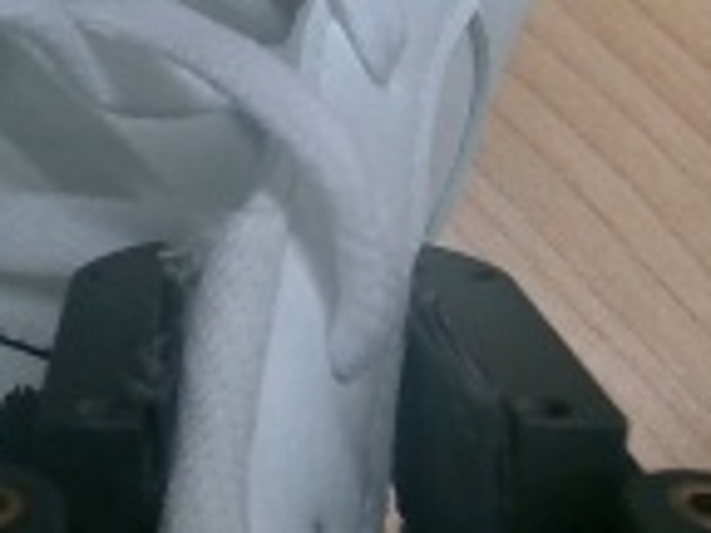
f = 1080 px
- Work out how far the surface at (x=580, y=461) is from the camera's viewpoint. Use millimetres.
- Roughly 78 millimetres
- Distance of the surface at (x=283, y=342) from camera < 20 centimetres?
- Yep
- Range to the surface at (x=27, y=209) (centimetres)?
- Roughly 12.3 centimetres
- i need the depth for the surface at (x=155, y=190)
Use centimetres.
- Roughly 12.3 centimetres
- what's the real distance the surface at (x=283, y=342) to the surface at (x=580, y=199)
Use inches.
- Roughly 4.6 inches
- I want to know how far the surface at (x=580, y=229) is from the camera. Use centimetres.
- Roughly 19.5 centimetres
